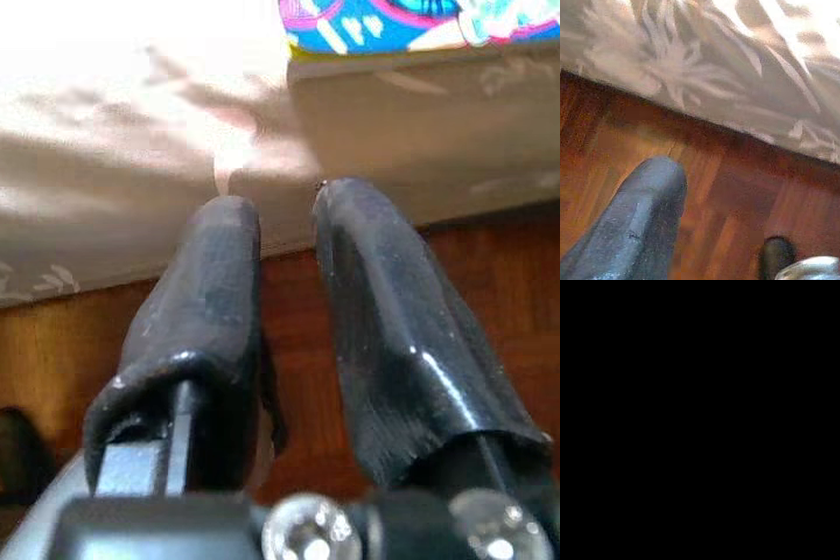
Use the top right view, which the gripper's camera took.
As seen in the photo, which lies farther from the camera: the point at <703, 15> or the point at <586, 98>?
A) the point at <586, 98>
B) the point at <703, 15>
A

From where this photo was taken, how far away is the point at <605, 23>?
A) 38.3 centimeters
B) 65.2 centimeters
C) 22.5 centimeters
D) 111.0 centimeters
A

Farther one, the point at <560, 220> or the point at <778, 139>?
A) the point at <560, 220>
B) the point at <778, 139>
A

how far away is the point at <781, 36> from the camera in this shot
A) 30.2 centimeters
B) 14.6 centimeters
A

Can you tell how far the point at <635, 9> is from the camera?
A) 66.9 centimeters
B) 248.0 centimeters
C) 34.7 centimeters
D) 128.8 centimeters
C

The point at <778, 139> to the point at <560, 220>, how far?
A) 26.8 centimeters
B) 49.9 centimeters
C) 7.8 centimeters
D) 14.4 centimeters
B

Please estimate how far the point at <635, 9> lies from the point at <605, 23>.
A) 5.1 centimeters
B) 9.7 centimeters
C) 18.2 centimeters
A

